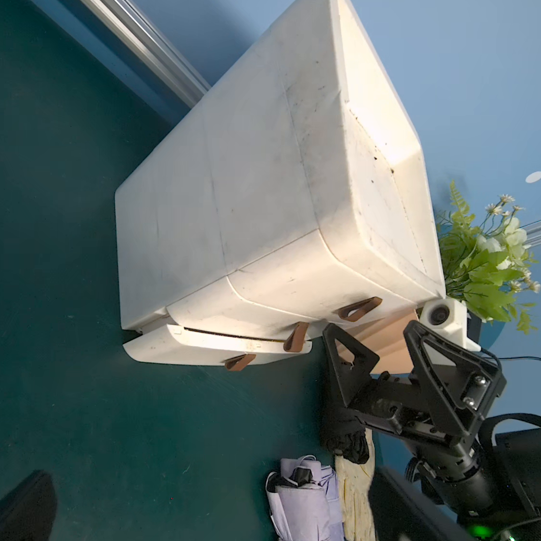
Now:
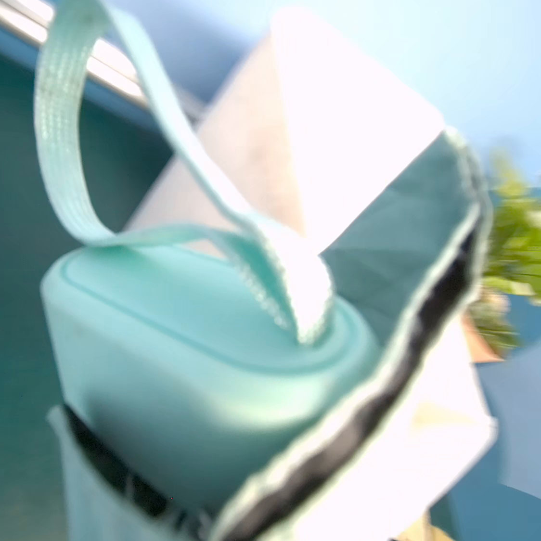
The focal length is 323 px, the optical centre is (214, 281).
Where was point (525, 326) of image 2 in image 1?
hidden
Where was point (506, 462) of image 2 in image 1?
hidden
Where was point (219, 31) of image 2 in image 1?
[234, 12]
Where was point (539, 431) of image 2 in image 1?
hidden
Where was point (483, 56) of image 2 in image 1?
[451, 94]
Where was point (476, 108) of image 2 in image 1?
[439, 142]
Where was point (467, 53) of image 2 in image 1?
[439, 89]
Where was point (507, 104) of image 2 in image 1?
[463, 144]
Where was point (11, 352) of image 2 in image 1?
out of view
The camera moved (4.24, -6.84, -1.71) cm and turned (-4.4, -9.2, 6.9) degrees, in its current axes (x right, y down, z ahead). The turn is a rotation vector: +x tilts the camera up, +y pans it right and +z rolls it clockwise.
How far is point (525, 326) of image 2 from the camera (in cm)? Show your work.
Same point in image 1: hidden, so can't triangulate
Depth ≈ 61.7 cm
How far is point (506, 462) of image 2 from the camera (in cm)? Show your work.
Same point in image 1: hidden, so can't triangulate
Depth ≈ 60.2 cm
